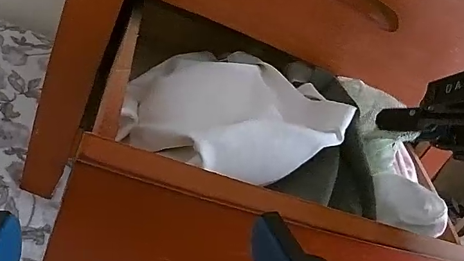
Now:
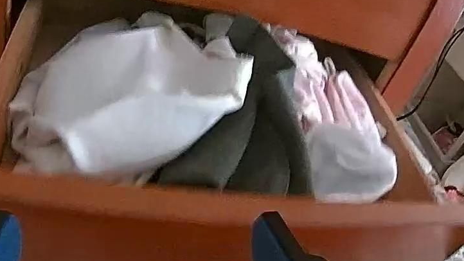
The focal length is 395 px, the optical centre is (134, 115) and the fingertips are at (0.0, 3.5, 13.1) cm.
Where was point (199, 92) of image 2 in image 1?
[310, 126]
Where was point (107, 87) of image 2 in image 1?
[235, 106]
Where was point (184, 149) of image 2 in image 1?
[290, 172]
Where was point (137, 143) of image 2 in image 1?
[258, 159]
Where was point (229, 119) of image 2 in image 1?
[320, 155]
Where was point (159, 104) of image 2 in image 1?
[282, 129]
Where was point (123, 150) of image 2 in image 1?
[245, 164]
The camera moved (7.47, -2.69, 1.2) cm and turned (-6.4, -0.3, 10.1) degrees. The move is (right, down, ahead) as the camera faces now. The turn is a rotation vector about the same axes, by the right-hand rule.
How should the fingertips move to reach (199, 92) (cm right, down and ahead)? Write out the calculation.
In image 1: (310, 126)
Lens distortion: too large to triangulate
Depth by eye ≈ 22.2 cm
Right of the camera = (x − centre x) × depth ÷ focal length = (199 − 134) × 22.2 ÷ 395 = 3.7 cm
Down from the camera = (y − centre y) × depth ÷ focal length = (92 − 115) × 22.2 ÷ 395 = -1.3 cm
From the fingertips = (right, down, depth) − fingertips = (3.7, -1.3, 22.2) − (0.0, 3.5, 13.1) = (3.7, -4.8, 9.1) cm
Between the fingers? no
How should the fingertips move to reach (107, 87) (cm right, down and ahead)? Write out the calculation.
In image 1: (235, 106)
Lens distortion: small
Corrected for the turn = (235, 106) rotated by (6.4, 0.3, -10.1) degrees = (231, 44)
Shift in x = 231 − 107 = 124 px
Pixels from centre = 231 − 134 = 97 px
Depth = (focal length × move right − pixels from centre × move ahead) ÷ shift = (395 × 7.47 − 97 × 1.2) ÷ 124 = (2950.65 − 116.4) ÷ 124 = 2834.25 ÷ 124 = 22.9 cm
Right of the camera = (x − centre x) × depth ÷ focal length = (107 − 134) × 22.9 ÷ 395 = -1.6 cm
Down from the camera = (y − centre y) × depth ÷ focal length = (87 − 115) × 22.9 ÷ 395 = -1.6 cm
From the fingertips = (right, down, depth) − fingertips = (-1.6, -1.6, 22.9) − (0.0, 3.5, 13.1) = (-1.6, -5.1, 9.8) cm
Between the fingers? no
